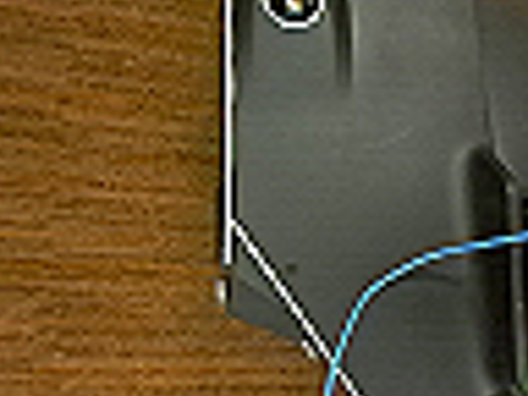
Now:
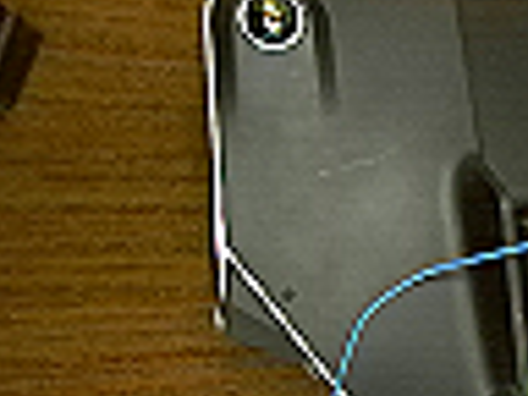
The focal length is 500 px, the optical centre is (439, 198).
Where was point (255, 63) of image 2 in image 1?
[275, 40]
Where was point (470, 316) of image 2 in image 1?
[472, 302]
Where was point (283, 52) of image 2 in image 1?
[303, 30]
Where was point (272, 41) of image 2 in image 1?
[293, 19]
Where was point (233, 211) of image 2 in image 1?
[242, 184]
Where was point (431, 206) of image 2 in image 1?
[439, 191]
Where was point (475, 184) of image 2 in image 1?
[484, 172]
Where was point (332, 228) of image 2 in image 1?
[340, 207]
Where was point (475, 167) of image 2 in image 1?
[485, 155]
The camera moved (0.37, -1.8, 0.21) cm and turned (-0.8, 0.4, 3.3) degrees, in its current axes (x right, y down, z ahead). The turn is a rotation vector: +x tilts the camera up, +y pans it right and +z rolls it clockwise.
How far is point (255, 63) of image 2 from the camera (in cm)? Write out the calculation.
Match in image 1: (275, 40)
Lens distortion: small
With the camera's turn undone = (275, 40) rotated by (0.8, -0.4, -3.3) degrees = (261, 42)
Shift in y = 42 - 63 = -21 px
Pixels from centre = 42 - 198 = -156 px
Depth = (focal length * move down - pixels from centre * move ahead) / shift = (500 * (-1.8) - (-156) * 0.21) / (-21) = (-900 - (-32.76)) / (-21) = -867.24 / (-21) = 41.3 cm
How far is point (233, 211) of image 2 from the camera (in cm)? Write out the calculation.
Match in image 1: (242, 184)
Lens distortion: small
With the camera's turn undone = (242, 184) rotated by (0.8, -0.4, -3.3) degrees = (237, 188)
Shift in y = 188 - 211 = -23 px
Pixels from centre = 188 - 198 = -10 px
Depth = (focal length * move down - pixels from centre * move ahead) / shift = (500 * (-1.8) - (-10) * 0.21) / (-23) = (-900 - (-2.1)) / (-23) = -897.9 / (-23) = 39.0 cm
